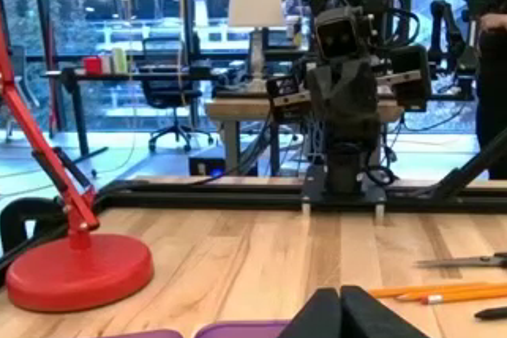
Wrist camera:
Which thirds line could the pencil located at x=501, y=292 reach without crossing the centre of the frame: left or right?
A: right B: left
A
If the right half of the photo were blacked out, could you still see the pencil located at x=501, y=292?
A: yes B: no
B
